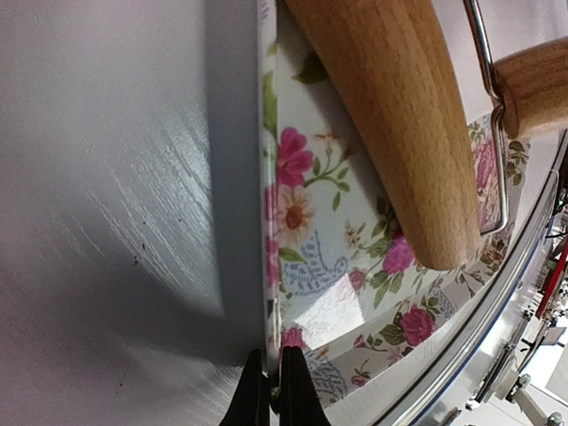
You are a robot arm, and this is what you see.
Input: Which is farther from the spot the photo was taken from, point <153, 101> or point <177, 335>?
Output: point <177, 335>
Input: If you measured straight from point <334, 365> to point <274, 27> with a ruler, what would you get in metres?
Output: about 0.127m
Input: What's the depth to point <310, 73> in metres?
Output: about 0.073m
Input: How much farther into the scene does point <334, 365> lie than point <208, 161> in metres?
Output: about 0.050m
